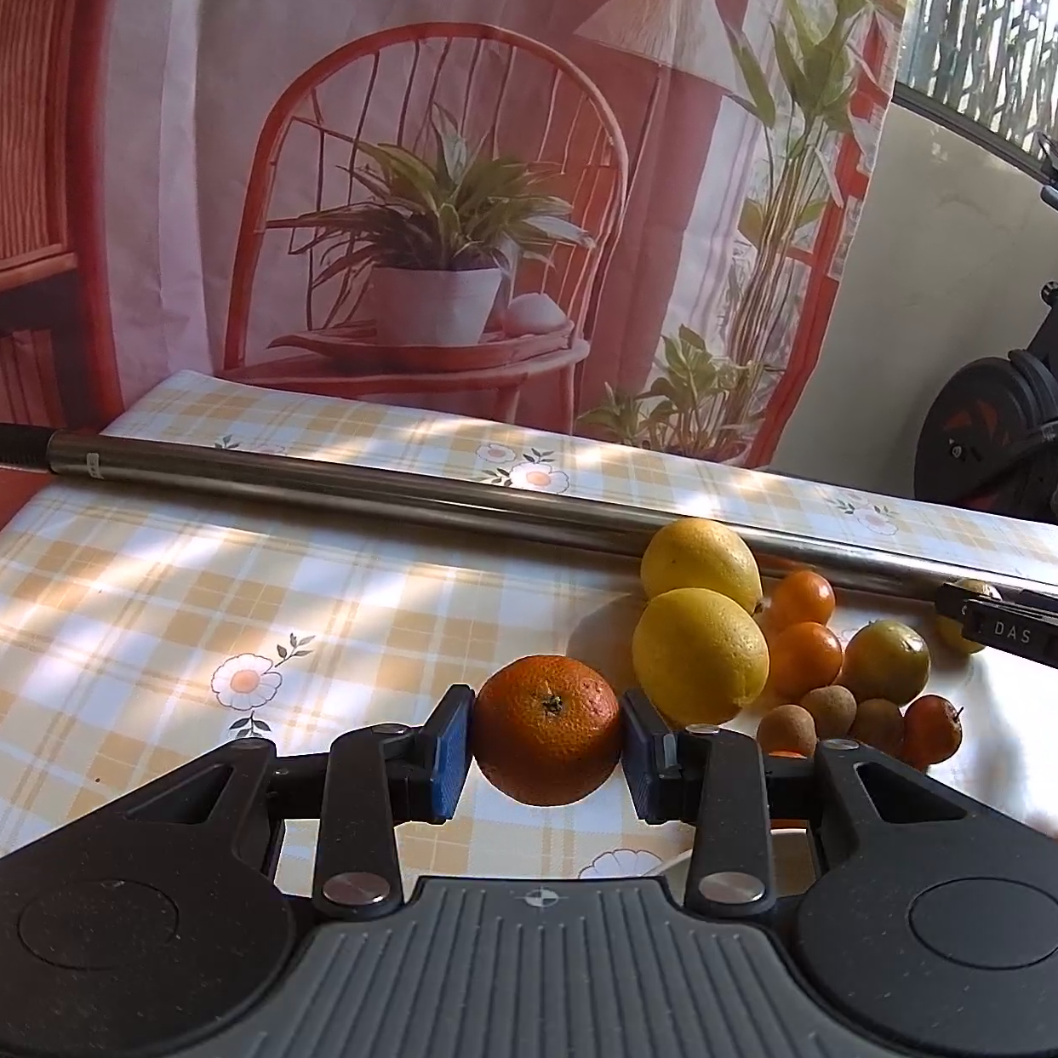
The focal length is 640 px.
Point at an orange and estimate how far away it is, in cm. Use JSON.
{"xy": [549, 729], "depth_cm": 13.0}
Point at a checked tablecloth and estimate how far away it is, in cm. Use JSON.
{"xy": [130, 588], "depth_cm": 27.6}
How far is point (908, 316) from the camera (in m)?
1.26
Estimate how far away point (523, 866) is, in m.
0.21
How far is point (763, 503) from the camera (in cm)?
45.0
